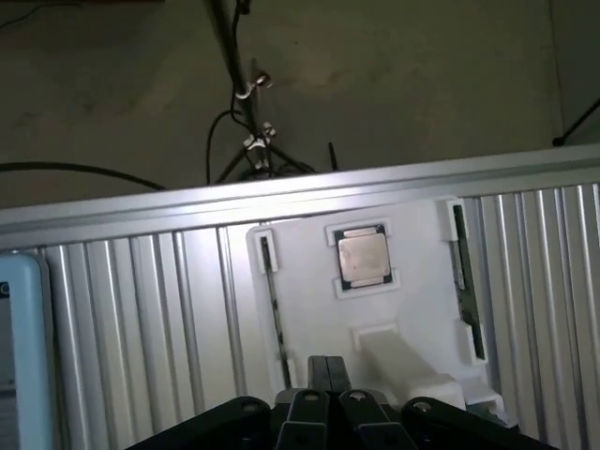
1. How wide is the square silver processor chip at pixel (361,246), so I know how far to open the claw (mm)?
42 mm.
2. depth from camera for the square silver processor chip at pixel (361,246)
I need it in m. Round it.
0.32 m.
